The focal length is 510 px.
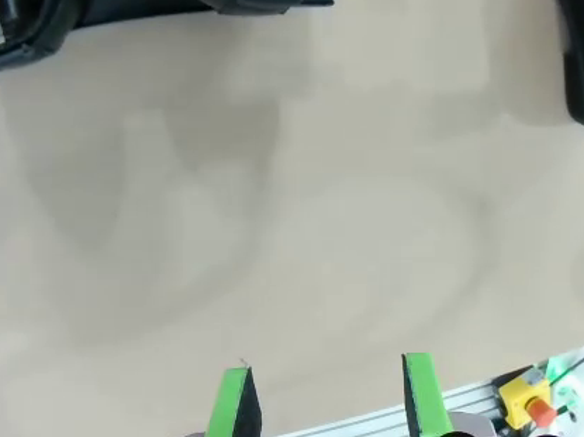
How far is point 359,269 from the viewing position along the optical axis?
43.4 centimetres

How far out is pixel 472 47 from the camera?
0.39 meters

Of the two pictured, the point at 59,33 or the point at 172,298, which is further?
the point at 172,298

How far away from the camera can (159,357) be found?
41.5 cm

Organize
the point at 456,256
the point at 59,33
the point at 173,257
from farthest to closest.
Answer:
the point at 456,256
the point at 173,257
the point at 59,33

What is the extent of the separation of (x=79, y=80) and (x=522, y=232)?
0.41 metres

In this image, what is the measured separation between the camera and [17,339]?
0.37 meters

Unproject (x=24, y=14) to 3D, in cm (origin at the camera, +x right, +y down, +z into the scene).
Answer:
(-12.5, -9.6, 20.3)

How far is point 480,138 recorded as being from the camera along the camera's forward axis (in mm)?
418

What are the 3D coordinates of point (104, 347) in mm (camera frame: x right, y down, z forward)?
(-157, 106, 397)

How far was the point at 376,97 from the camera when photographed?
0.38 metres

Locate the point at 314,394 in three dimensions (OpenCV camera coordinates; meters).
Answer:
(0.021, 0.170, 0.474)

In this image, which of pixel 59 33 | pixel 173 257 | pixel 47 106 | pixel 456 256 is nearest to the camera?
pixel 59 33

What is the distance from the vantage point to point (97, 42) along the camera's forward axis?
315 millimetres

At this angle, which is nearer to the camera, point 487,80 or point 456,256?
point 487,80

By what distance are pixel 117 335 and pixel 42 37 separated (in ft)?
0.91

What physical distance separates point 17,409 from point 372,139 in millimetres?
389

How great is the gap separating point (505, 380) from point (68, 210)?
696mm

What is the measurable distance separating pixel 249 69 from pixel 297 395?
30.0cm

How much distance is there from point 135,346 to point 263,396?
5.20 inches

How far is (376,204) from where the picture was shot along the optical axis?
0.41 m

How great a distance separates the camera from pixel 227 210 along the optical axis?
0.38m

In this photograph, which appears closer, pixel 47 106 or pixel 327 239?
pixel 47 106
